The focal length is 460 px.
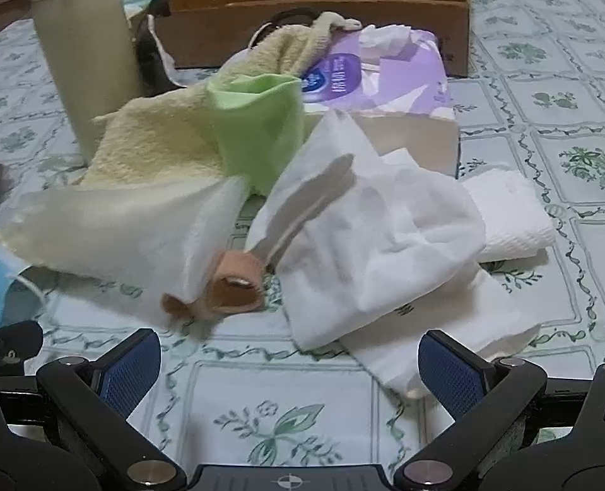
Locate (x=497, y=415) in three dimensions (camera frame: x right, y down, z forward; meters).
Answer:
(0.034, 0.030, 0.073)

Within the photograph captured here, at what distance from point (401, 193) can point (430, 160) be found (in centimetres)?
4.9

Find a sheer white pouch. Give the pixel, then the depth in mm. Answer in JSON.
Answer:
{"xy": [139, 229], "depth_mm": 242}

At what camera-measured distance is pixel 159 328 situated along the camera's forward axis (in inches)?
9.06

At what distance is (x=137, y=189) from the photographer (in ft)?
0.862

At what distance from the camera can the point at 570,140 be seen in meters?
0.293

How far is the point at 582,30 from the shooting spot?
421 mm

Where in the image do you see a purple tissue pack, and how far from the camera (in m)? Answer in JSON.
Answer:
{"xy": [385, 65], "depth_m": 0.252}

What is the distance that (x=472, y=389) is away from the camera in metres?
0.102

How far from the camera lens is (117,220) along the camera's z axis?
247mm

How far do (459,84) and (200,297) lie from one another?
0.279m

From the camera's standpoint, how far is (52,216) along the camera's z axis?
25.2 cm

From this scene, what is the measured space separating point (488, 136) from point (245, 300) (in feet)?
0.669

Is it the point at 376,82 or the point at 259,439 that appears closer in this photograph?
the point at 259,439

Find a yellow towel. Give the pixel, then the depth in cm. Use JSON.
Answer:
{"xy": [158, 147], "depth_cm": 28.7}

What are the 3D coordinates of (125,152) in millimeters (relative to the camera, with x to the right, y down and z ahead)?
(-115, -60, 288)

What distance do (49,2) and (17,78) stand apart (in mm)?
353

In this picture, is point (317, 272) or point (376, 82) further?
point (376, 82)

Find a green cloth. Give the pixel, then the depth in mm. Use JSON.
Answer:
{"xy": [259, 128], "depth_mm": 233}

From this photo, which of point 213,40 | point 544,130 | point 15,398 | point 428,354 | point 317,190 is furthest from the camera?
point 213,40

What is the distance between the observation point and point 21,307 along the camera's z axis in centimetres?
23.8

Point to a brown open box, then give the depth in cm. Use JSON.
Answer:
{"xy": [327, 1], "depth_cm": 35.5}
